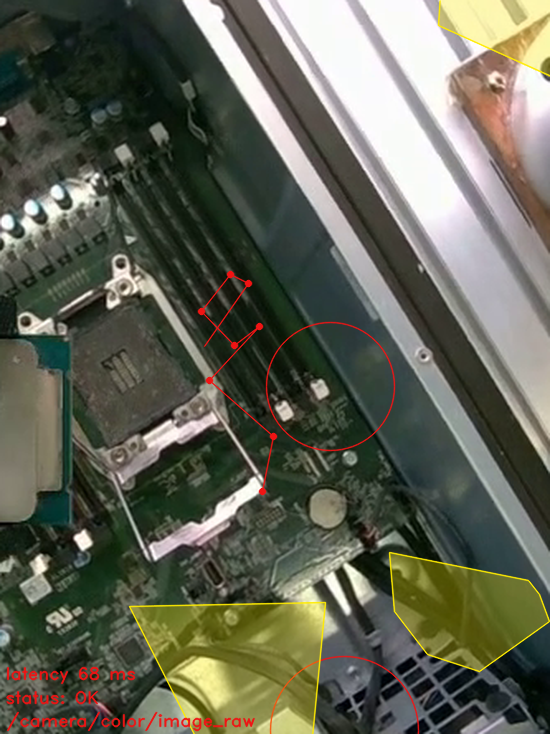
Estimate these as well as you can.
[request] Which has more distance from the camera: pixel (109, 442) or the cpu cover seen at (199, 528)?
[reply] Pixel (109, 442)
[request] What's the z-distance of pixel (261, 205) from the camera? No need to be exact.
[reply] About 298mm
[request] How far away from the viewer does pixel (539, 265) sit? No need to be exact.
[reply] About 375mm
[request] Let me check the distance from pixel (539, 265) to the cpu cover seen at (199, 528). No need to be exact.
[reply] About 241mm
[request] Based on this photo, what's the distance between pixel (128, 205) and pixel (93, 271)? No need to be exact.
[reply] About 38mm
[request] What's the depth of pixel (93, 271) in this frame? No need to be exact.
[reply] About 329mm
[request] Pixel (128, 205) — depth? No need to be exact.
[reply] About 331mm
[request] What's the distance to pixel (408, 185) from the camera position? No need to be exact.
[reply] About 369mm
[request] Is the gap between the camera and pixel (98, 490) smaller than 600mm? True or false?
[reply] True
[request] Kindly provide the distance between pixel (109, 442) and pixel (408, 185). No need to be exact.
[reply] About 213mm
